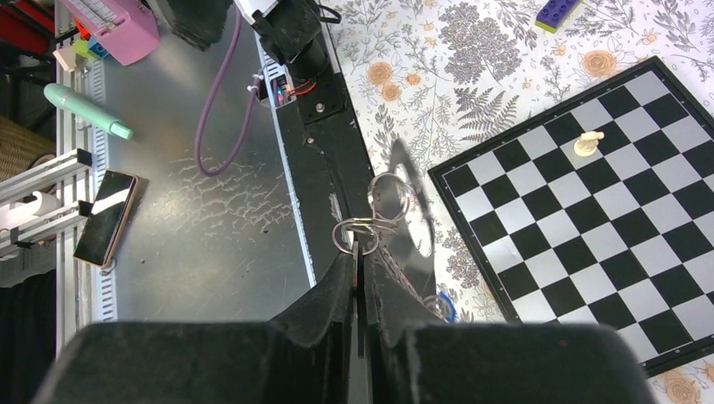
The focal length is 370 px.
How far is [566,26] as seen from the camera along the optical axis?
521 mm

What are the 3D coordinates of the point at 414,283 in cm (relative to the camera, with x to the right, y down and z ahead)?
(7.6, 10.7, 48.5)

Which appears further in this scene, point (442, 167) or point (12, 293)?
point (12, 293)

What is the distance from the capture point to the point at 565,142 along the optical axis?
0.461 metres

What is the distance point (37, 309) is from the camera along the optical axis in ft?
2.433

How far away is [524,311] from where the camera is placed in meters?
0.424

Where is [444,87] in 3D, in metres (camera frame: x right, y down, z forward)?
(0.128, -0.168, 0.548)

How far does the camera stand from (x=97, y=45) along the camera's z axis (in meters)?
0.753

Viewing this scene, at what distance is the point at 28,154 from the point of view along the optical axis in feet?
5.393

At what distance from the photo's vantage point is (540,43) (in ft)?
1.724

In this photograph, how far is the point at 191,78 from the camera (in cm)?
69.1

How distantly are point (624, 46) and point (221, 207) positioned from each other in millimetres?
621

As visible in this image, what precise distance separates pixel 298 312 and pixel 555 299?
421mm

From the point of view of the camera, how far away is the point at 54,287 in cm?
74.4

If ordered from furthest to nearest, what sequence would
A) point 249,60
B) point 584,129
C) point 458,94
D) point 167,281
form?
point 249,60 > point 167,281 > point 458,94 > point 584,129

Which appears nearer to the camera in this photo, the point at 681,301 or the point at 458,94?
the point at 681,301

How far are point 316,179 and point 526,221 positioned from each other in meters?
0.294

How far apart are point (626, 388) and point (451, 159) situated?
482 mm

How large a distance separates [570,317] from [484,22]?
0.427 m

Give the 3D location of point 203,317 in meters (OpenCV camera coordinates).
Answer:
(-0.229, 0.172, 0.554)

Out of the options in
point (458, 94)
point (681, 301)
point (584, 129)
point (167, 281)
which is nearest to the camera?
point (681, 301)

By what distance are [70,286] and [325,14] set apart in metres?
0.639
